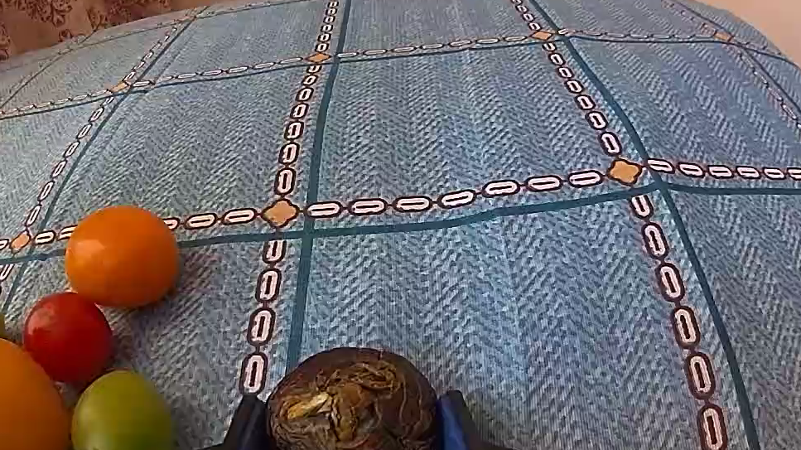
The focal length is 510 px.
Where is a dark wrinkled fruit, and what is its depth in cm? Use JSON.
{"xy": [351, 423], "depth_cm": 10.3}
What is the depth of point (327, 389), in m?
0.108
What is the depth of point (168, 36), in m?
0.338
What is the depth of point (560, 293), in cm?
14.1
